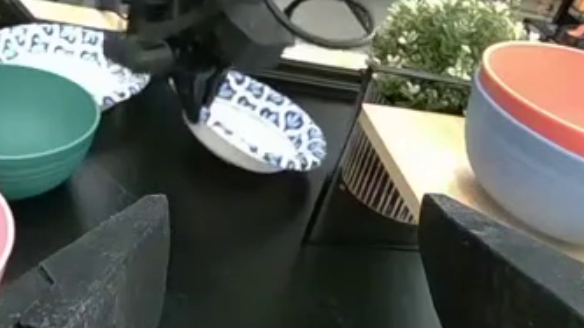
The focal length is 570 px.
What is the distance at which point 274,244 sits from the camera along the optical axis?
0.54 meters

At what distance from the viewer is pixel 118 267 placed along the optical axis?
7.5 cm

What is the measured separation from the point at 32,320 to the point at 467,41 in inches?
20.89

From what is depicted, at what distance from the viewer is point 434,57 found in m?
0.55

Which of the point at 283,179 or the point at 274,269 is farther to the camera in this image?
the point at 283,179

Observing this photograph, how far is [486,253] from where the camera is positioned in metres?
0.09

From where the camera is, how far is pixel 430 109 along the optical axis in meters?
0.55

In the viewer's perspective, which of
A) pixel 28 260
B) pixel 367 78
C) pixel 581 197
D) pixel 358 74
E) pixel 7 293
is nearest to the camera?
pixel 7 293

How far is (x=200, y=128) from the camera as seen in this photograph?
55.7 centimetres

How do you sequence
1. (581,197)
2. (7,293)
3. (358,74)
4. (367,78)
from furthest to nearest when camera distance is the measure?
(358,74)
(367,78)
(581,197)
(7,293)

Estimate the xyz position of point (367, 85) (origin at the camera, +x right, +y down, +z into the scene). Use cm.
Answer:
(6.9, -7.3, 53.4)

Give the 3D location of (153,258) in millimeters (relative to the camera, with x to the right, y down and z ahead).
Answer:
(-22, 15, 92)

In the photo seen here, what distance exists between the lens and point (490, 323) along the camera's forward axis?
0.09 metres

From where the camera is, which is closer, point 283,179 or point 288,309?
point 288,309

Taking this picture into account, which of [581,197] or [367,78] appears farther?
[367,78]

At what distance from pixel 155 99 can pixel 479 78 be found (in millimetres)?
456

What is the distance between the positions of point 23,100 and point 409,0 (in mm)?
395

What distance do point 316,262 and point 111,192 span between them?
20.5 centimetres

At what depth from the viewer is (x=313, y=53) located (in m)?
0.98

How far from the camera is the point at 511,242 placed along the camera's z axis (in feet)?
0.29

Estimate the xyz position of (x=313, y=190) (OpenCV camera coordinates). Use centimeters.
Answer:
(2.2, 2.8, 63.7)

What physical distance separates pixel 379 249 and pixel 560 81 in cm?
24.4

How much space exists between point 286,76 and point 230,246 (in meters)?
0.40
